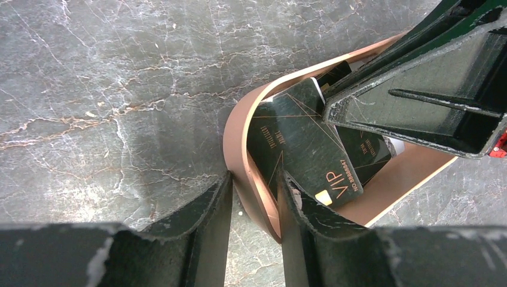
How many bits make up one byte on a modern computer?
Eight bits
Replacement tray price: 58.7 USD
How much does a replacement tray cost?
A replacement tray costs 58.7 USD.
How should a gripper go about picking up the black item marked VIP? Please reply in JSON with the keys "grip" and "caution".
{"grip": "pinch it gently by an exposed edge", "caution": "avoid hitting the tray's rim or the dark green object beside it"}
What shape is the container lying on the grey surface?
Elongated oval with rounded ends
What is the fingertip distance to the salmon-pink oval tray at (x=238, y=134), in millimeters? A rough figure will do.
35
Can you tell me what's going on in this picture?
Dark gripper fingers are at the rim of a pinkish oval tray holding black cards or packets, with a dark green object reaching in from the upper right, all on a grey marbled surface.
